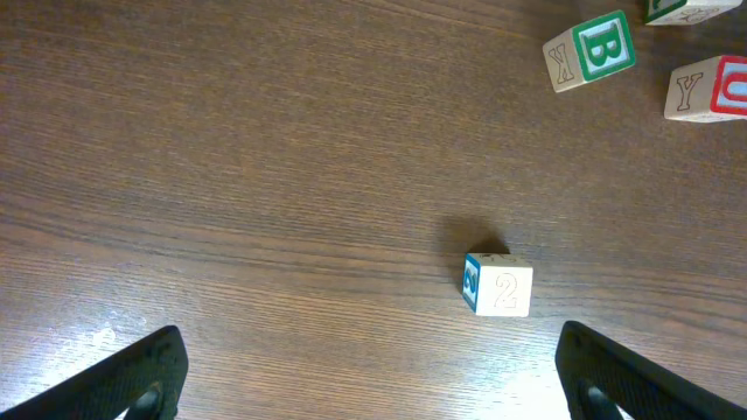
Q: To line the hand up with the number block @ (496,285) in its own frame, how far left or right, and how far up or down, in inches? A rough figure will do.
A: right: 3 inches, down: 2 inches
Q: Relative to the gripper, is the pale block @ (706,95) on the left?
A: no
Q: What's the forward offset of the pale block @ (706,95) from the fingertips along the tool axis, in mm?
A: 144 millimeters
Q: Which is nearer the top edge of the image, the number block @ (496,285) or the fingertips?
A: the number block @ (496,285)
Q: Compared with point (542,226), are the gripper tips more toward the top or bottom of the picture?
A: bottom
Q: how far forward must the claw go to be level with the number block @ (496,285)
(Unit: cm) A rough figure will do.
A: 10 centimeters
